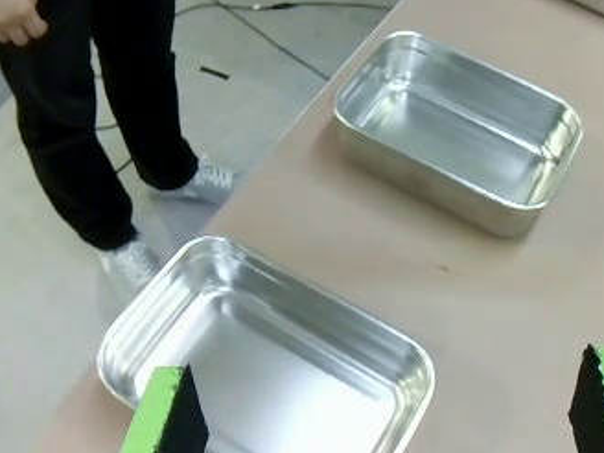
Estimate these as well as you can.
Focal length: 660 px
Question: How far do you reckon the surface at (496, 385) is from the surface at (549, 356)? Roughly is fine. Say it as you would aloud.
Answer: Forty-nine millimetres.

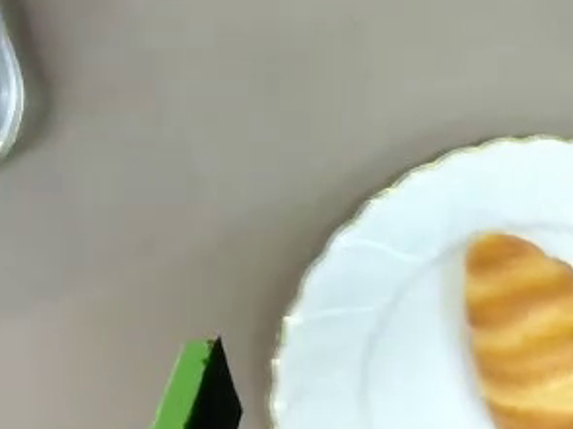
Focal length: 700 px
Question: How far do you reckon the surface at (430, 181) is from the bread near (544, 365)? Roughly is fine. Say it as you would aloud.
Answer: Eighty-nine millimetres.

